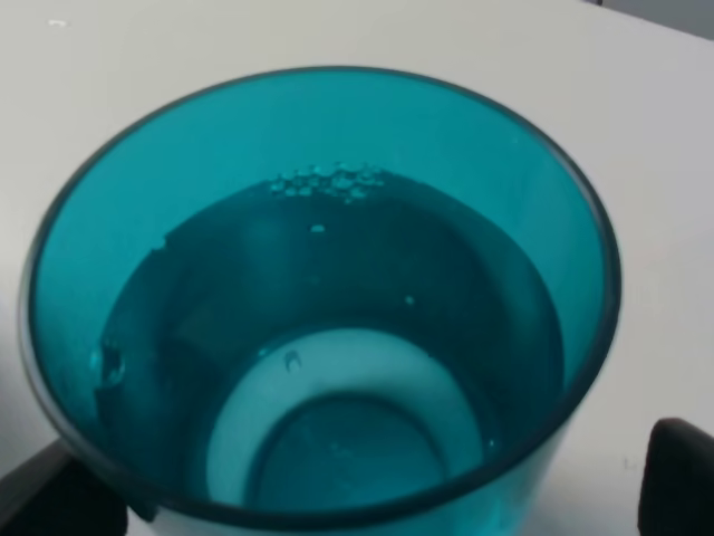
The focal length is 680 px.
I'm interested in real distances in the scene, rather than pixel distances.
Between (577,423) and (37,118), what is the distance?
212 mm

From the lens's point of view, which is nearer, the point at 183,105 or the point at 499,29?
the point at 183,105

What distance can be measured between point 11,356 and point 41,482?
0.11 metres

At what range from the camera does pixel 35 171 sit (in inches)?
9.29

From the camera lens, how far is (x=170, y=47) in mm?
277

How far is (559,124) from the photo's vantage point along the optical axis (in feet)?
0.82

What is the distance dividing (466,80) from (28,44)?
17.7cm

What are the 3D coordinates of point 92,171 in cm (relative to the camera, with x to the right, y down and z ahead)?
(-3.5, -1.3, 8.9)

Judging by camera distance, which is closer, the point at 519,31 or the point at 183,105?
the point at 183,105

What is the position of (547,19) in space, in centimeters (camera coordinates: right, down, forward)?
(7.8, -10.4, 28.5)

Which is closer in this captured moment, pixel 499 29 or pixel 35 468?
pixel 35 468

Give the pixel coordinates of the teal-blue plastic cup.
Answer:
(324, 302)

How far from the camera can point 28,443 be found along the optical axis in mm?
176

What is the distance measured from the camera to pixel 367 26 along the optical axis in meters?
0.29

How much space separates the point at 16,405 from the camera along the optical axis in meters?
0.18

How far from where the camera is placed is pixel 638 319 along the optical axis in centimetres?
19.8

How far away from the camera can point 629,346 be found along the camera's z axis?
0.631ft
